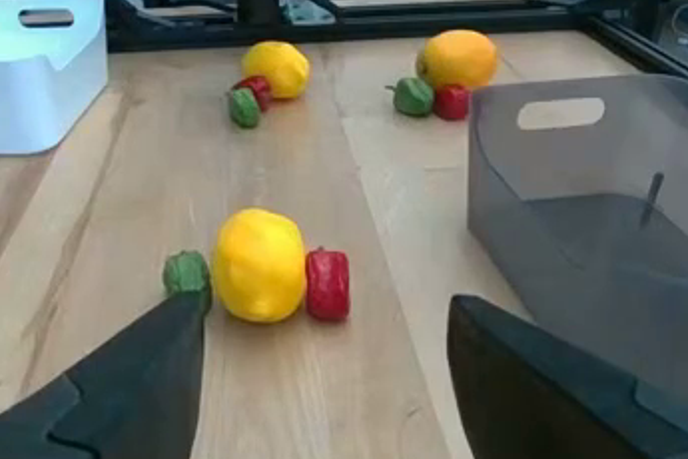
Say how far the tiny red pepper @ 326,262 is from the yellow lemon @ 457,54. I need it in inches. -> 11.6 in
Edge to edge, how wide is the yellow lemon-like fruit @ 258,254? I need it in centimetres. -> 4.6 cm
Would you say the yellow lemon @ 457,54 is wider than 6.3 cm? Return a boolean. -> false
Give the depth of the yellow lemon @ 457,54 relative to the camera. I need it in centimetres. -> 54.8 cm
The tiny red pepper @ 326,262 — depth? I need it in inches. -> 13.3 in
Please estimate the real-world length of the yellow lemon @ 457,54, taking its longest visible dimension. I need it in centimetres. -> 6.9 cm
